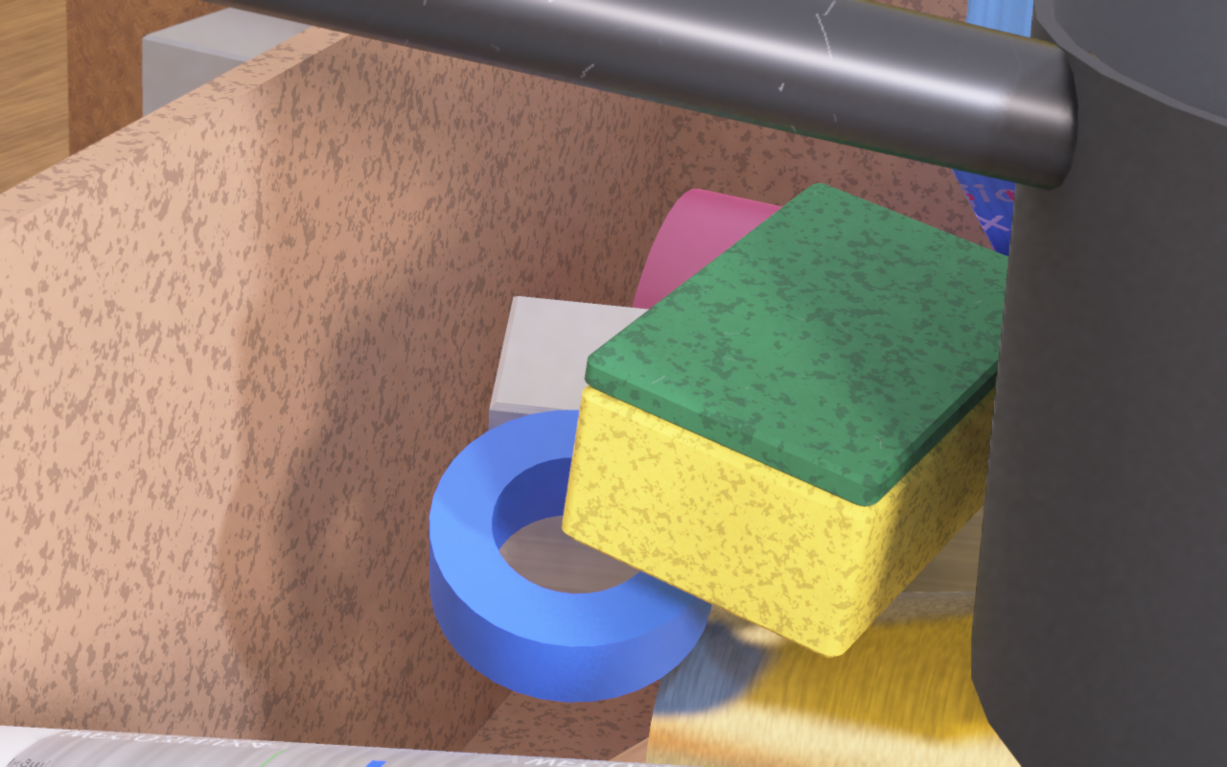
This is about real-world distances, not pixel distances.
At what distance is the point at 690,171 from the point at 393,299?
0.202m

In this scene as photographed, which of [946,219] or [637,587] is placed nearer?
[637,587]

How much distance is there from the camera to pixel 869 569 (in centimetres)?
49.2

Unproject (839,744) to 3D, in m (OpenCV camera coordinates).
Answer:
(0.042, 0.067, 0.526)

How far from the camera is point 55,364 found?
512 mm

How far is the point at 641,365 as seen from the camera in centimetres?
49.8

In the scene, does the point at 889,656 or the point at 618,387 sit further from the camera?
the point at 889,656

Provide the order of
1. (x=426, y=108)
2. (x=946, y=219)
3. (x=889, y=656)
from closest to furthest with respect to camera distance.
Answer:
(x=889, y=656), (x=426, y=108), (x=946, y=219)

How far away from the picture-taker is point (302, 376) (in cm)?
61.7

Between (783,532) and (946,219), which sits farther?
(946,219)

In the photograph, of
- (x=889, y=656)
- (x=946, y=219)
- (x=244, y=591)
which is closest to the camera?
(x=889, y=656)

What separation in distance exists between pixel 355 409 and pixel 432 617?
92mm

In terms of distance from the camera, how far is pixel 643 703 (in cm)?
79.2

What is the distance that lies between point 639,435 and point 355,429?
0.545 feet

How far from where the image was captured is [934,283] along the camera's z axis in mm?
536

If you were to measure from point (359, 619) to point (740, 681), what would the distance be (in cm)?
16.0

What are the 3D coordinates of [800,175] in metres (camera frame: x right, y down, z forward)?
(0.055, -0.060, 0.831)

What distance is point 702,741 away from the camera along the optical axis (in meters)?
0.538

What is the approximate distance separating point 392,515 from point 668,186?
19.9 centimetres

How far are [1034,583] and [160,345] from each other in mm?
188

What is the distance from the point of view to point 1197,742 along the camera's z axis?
1.373 ft

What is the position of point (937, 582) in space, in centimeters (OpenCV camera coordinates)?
(6.6, 4.1, 58.3)

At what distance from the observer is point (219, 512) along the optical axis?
590 mm
